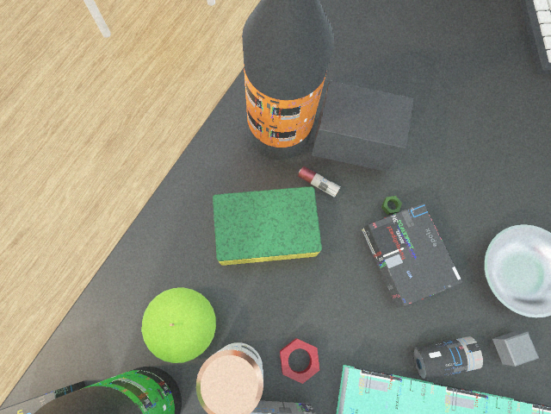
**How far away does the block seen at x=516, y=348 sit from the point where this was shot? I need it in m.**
0.467

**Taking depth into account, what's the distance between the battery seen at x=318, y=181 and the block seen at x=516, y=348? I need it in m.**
0.273

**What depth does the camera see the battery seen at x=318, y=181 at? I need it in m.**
0.520

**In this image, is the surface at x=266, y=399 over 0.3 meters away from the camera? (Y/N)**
Y

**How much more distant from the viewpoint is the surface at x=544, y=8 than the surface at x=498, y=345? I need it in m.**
0.102

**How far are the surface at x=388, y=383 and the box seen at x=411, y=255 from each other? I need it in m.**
0.133

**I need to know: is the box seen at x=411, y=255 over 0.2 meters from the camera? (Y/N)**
Y

